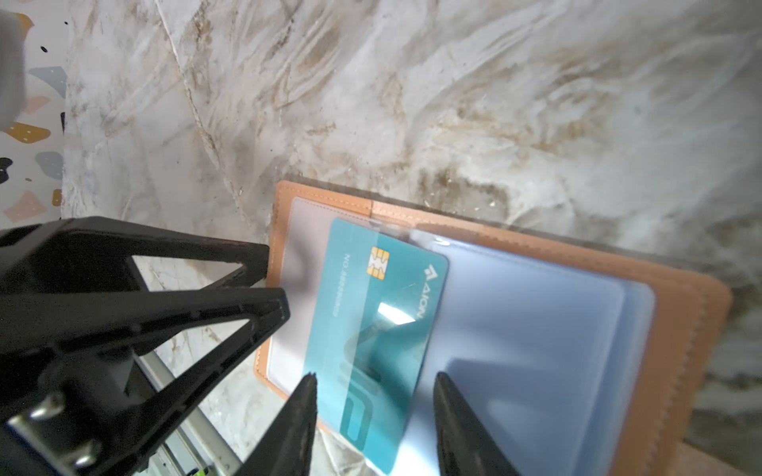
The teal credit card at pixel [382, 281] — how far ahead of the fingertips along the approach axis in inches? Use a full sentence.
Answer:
The teal credit card lies ahead of the gripper tips, along the gripper axis, by 1.0 in.
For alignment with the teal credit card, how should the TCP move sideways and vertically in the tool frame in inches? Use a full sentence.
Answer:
Relative to where the gripper currently aims, the teal credit card lies 0.1 in right and 1.0 in up.
